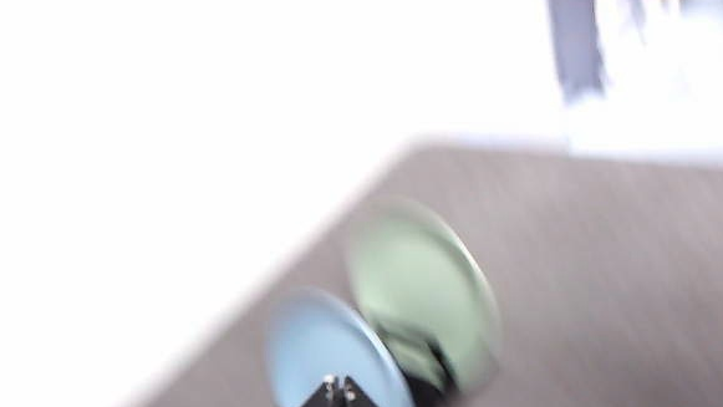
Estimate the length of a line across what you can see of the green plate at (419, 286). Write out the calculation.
Physical size ≈ 23.6 cm
Edges: (369, 219), (483, 377)
Apparent size = √((483 − 369)² + (377 − 219)²) = 195 px
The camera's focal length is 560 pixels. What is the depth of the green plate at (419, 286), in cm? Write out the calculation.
Distance = focal length × physical size / apparent size = 560 × 23.6 / 195 = 67.8 cm
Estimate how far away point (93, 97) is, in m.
0.73
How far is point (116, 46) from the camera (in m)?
0.74
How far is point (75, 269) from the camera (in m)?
0.76
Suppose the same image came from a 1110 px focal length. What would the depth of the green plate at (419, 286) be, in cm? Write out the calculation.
Distance = focal length × physical size / apparent size = 1110 × 23.6 / 195 = 134.3 cm
